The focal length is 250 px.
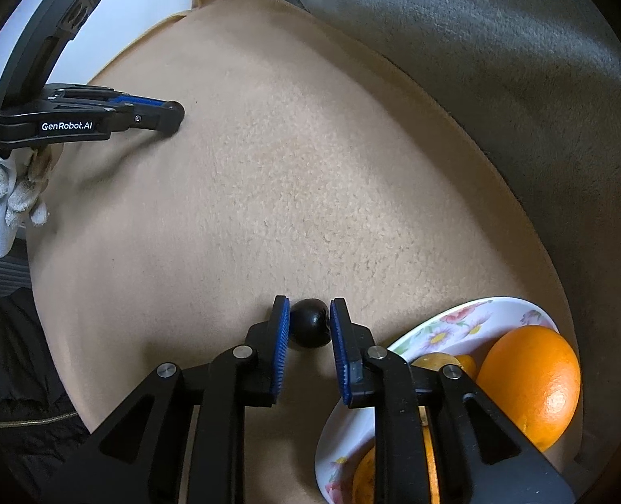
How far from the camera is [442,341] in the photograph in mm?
113

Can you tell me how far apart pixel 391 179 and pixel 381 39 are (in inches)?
3.99

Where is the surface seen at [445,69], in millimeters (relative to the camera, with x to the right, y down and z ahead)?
(76, -101, 96)

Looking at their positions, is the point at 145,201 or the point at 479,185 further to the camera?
the point at 145,201

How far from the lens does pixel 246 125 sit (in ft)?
0.53

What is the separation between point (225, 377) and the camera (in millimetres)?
65

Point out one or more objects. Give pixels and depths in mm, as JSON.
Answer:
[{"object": "yellowish fruit", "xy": [436, 361], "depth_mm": 102}, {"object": "floral plate", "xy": [460, 318], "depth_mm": 107}, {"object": "smaller dark round fruit", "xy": [310, 328], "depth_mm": 123}]

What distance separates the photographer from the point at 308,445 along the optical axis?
0.13 metres

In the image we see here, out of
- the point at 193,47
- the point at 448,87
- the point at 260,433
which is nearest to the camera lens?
the point at 448,87

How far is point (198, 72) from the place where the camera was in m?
0.17

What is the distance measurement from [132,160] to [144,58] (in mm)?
173

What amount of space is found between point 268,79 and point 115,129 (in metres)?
0.12

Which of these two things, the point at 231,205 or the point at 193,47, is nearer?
the point at 231,205

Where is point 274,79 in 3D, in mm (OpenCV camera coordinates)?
(-29, -139, 164)

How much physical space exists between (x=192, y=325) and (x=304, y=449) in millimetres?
112

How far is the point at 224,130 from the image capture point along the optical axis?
6.39 inches

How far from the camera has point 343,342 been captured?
8.4 centimetres

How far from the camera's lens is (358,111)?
0.503 feet
